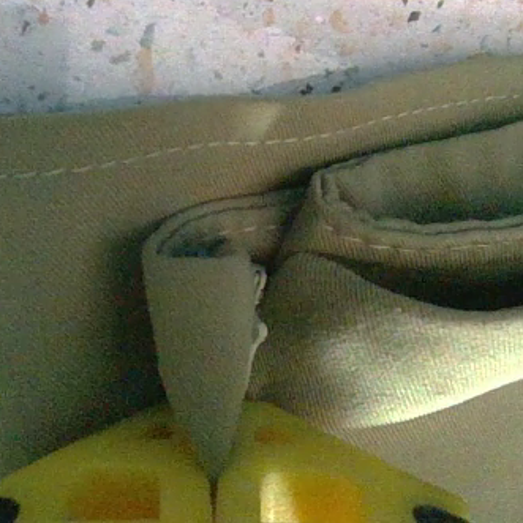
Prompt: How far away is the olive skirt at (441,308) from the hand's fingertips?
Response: That's about 1.5 inches.

